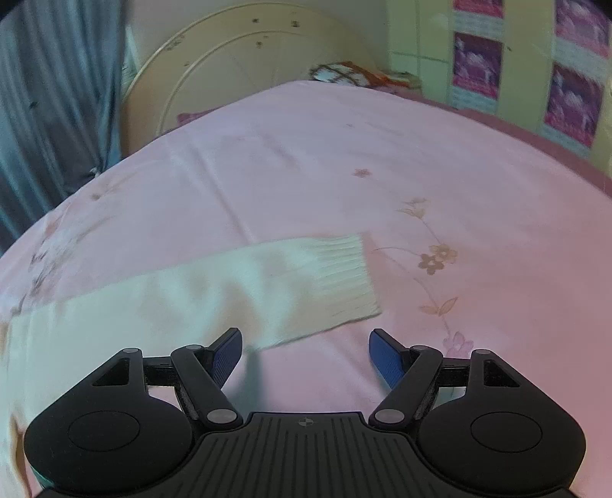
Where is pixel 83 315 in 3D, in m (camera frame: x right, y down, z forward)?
(-0.211, 0.049, 0.213)

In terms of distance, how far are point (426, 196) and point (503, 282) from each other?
0.11 meters

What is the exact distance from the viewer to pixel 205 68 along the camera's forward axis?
1.20 metres

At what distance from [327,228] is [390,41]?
8.000 ft

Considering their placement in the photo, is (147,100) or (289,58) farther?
(289,58)

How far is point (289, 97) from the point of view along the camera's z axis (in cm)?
47.7

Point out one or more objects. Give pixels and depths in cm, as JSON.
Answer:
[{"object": "ribbed cuff", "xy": [344, 272], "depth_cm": 20.1}]

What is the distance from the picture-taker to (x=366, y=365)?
0.16m

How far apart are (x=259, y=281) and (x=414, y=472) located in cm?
17.8

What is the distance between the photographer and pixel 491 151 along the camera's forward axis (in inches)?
11.39

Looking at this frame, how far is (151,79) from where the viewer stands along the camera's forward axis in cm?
107.5

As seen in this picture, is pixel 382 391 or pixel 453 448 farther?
pixel 382 391

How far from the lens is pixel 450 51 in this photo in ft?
4.72

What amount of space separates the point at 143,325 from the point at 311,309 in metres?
0.13

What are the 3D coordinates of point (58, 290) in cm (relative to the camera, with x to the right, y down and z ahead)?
(-28.6, 2.9, 24.3)

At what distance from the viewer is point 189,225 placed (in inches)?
10.50

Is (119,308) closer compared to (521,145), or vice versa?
(119,308)

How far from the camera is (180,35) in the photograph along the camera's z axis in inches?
39.65
